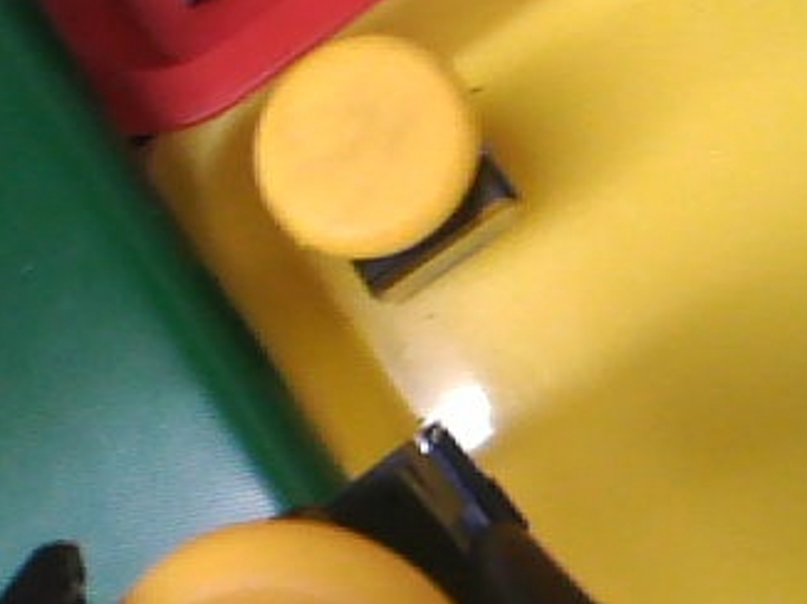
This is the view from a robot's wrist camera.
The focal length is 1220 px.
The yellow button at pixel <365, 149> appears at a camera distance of 20.5 cm.
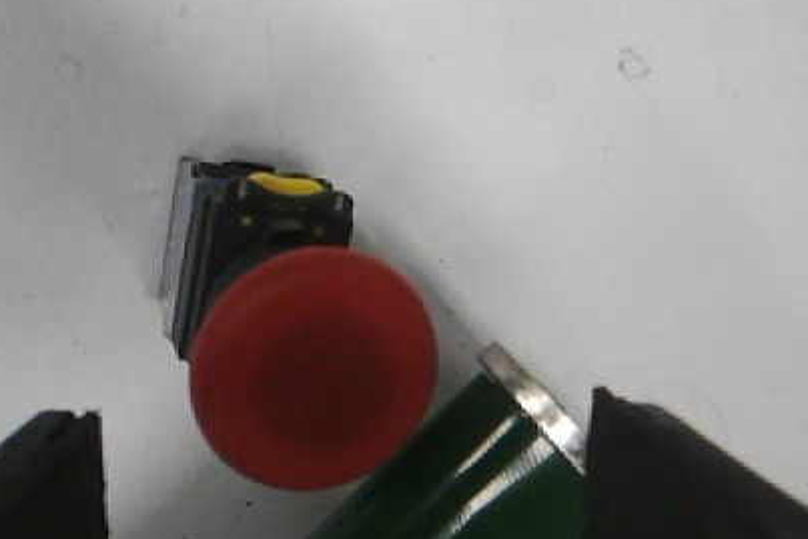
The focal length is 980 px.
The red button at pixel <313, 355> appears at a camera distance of 14.6 cm.
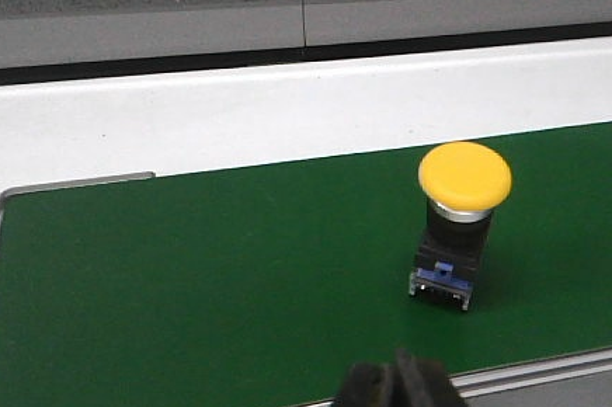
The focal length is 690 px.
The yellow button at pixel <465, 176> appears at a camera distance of 27.1 cm.
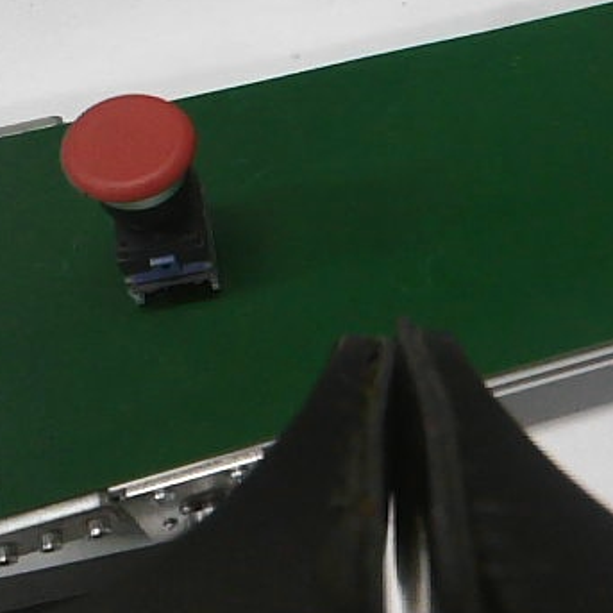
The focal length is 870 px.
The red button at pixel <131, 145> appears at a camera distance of 24.7 cm.
